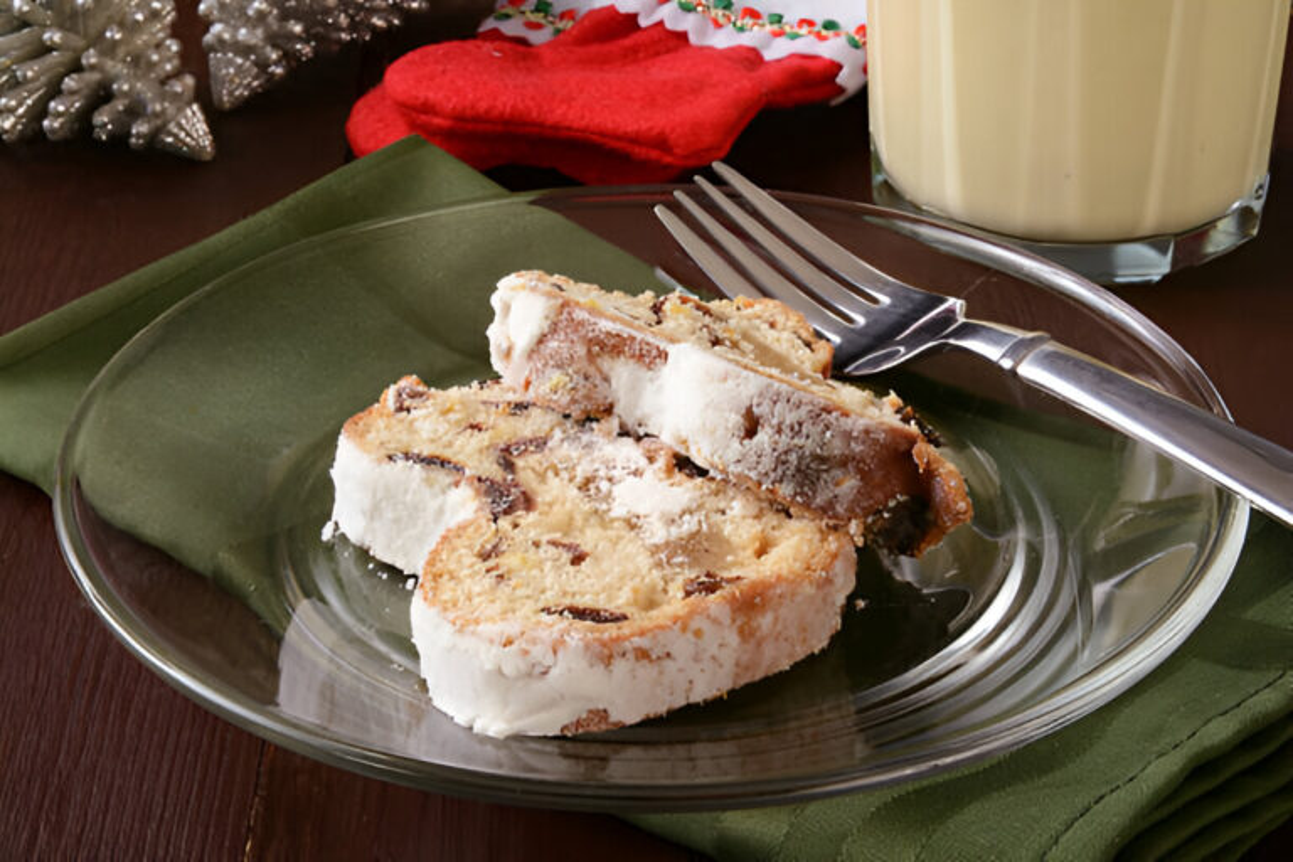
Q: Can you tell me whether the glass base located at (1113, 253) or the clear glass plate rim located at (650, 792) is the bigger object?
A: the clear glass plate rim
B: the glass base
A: A
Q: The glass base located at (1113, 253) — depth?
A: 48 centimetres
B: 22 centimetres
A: A
